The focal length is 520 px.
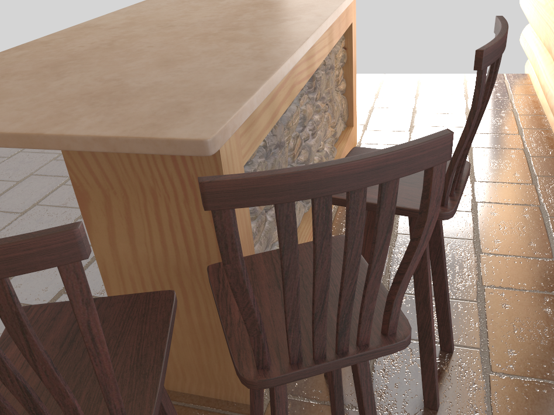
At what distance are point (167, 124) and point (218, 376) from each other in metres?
1.17

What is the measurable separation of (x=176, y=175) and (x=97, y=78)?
1.21 ft

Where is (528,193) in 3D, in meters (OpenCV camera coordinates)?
(1.55, -0.09, 3.19)

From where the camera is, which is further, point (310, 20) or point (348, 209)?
point (310, 20)

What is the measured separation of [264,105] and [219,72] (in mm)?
350

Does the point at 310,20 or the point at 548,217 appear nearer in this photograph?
the point at 310,20

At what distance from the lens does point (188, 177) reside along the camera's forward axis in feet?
5.04

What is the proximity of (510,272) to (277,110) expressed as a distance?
1.46m

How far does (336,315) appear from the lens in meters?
1.15

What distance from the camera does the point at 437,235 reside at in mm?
1848

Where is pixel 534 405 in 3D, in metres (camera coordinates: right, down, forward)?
(0.94, 0.72, 1.89)

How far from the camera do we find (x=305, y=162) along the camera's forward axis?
8.80 ft

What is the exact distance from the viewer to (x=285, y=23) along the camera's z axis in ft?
6.60

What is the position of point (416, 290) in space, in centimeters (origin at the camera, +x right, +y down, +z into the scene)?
(47, 28, 173)

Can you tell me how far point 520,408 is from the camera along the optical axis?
189cm

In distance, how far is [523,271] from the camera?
255 centimetres

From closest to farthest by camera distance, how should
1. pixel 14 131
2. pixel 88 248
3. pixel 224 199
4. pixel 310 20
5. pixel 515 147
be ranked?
pixel 88 248, pixel 224 199, pixel 14 131, pixel 310 20, pixel 515 147

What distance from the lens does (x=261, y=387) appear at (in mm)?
1022

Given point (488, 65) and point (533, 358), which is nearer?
point (488, 65)

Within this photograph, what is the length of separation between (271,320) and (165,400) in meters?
0.41

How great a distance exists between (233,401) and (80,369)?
106cm

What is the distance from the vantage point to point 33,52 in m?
1.93

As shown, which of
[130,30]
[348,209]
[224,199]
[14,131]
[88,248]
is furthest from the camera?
[130,30]
